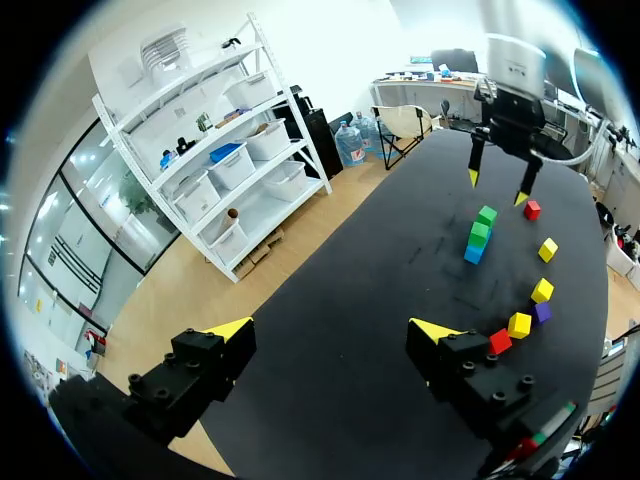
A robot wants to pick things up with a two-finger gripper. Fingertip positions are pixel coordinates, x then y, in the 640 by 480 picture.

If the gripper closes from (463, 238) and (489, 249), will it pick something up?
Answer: Yes

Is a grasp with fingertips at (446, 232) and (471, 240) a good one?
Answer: No

